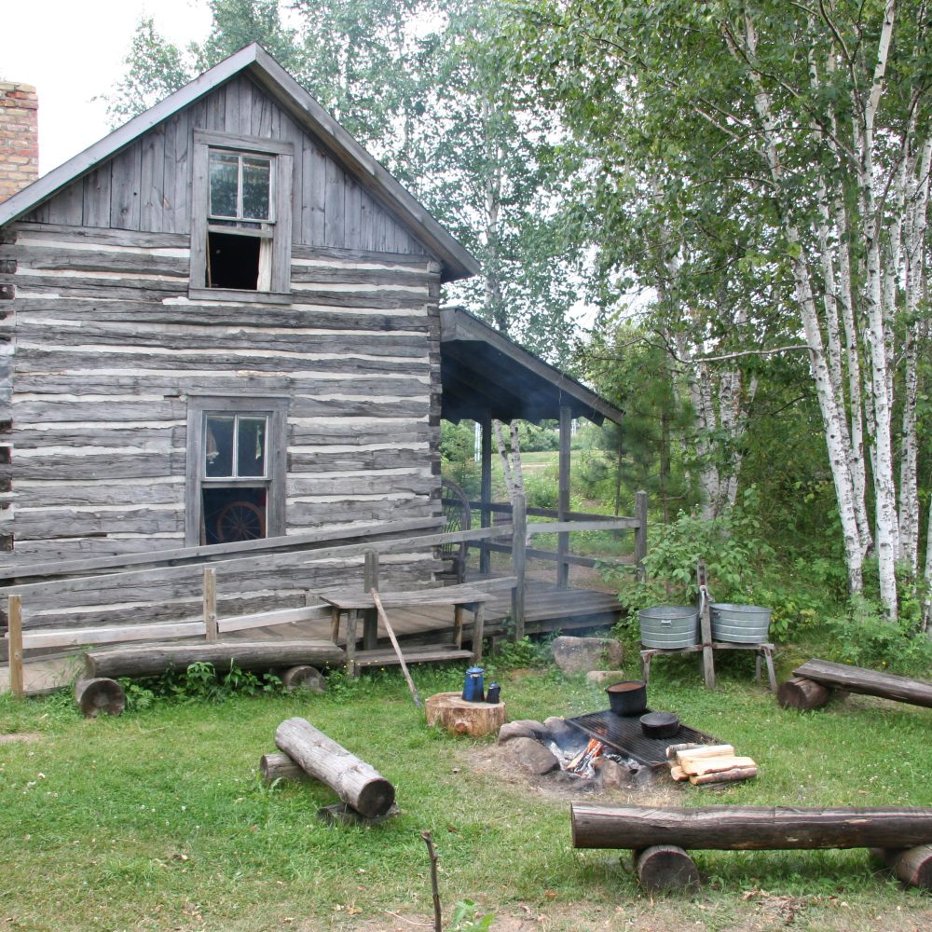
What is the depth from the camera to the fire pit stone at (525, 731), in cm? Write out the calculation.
Edges: (498, 733), (546, 729)
Physical size across the line of sight ≈ 39.1 cm
Apparent size = sqrt((546 - 498)^2 + (733 - 729)^2) = 48 px
Focal length ≈ 870 px
Depth = focal length * physical size / apparent size = 870 * 39.1 / 48 = 708.7 cm
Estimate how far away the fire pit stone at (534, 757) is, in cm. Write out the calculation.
Edges: (509, 740), (552, 773)
Physical size across the line of sight ≈ 40.9 cm
Apparent size = sqrt((552 - 509)^2 + (773 - 740)^2) = 54 px
Depth = focal length * physical size / apparent size = 870 * 40.9 / 54 = 658.9 cm
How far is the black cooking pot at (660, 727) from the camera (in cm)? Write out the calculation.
Edges: (640, 725), (681, 725)
Physical size across the line of sight ≈ 32.7 cm
Apparent size = 681 - 640 = 41 px
Depth = focal length * physical size / apparent size = 870 * 32.7 / 41 = 693.9 cm
